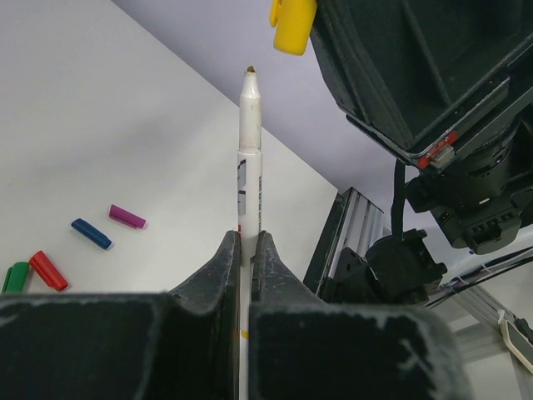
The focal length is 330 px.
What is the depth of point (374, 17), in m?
0.106
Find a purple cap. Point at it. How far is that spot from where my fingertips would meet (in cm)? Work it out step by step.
Where the fingertips would meet: at (268, 243), depth ~ 14.9 cm
Purple cap: at (117, 212), depth ~ 36.3 cm
Forward = object depth - fingertip depth = 36.3 - 14.9 = 21.4 cm
Right of the fingertips ~ -16.6 cm
Down from the fingertips ~ -0.7 cm
Straight-line distance = sqrt(forward**2 + right**2 + down**2) = sqrt(21.4**2 + (-16.6)**2 + (-0.7)**2) = 27.1 cm
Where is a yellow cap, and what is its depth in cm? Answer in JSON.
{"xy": [291, 16], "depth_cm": 9.9}
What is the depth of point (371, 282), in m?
0.434
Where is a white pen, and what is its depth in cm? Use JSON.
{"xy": [248, 154], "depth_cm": 12.4}
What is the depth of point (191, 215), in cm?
43.0
